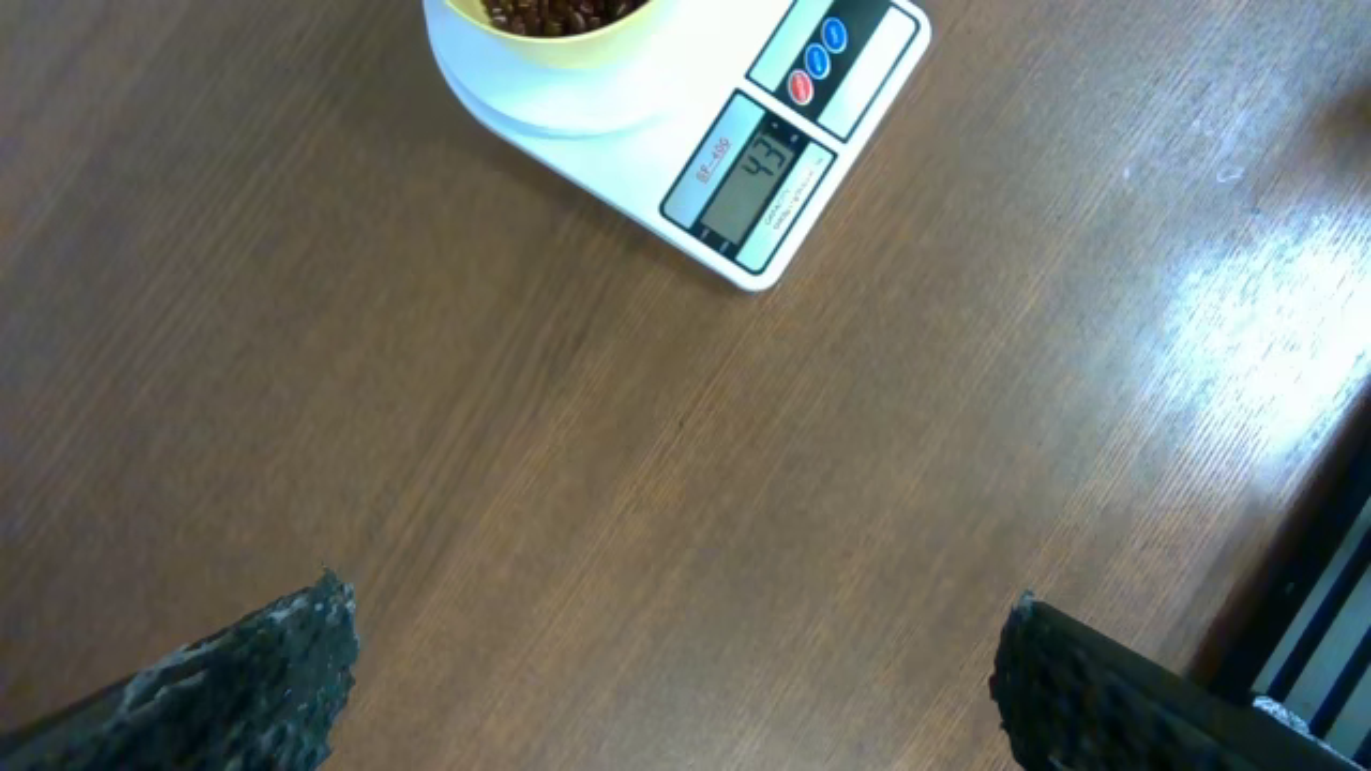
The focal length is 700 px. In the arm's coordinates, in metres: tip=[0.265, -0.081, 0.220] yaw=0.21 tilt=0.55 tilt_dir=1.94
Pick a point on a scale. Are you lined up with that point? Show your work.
Scale: pixel (712, 131)
Going straight down, the gripper lands at: (730, 500)
Offset right in the image ~ -0.008 m
Offset up in the image ~ 0.167 m
Image right, in the arm's axes = (cos(yaw), sin(yaw)) = (cos(0.21), sin(0.21)) = (0.978, 0.208)
Image up, in the arm's axes = (-sin(yaw), cos(yaw)) = (-0.208, 0.978)
Move = offset right * image right + offset up * image up = -0.008 * (0.978, 0.208) + 0.167 * (-0.208, 0.978) = (-0.043, 0.162) m
Goal = tip + move = (0.265, -0.081) + (-0.043, 0.162) = (0.222, 0.081) m
Distance to move = sqrt((-0.043)**2 + 0.162**2) = 0.168 m
Lined up (within 0.02 m)? 0.168 >= 0.02, so no
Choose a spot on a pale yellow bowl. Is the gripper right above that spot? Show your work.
Pale yellow bowl: pixel (607, 46)
Going straight down, the gripper lands at: (730, 500)
Offset right in the image ~ -0.048 m
Offset up in the image ~ 0.185 m
Image right, in the arm's axes = (cos(yaw), sin(yaw)) = (cos(0.21), sin(0.21)) = (0.978, 0.208)
Image up, in the arm's axes = (-sin(yaw), cos(yaw)) = (-0.208, 0.978)
Move = offset right * image right + offset up * image up = -0.048 * (0.978, 0.208) + 0.185 * (-0.208, 0.978) = (-0.085, 0.171) m
Goal = tip + move = (0.265, -0.081) + (-0.085, 0.171) = (0.180, 0.090) m
Distance to move = sqrt((-0.085)**2 + 0.171**2) = 0.191 m
Lined up (within 0.02 m)? 0.191 >= 0.02, so no
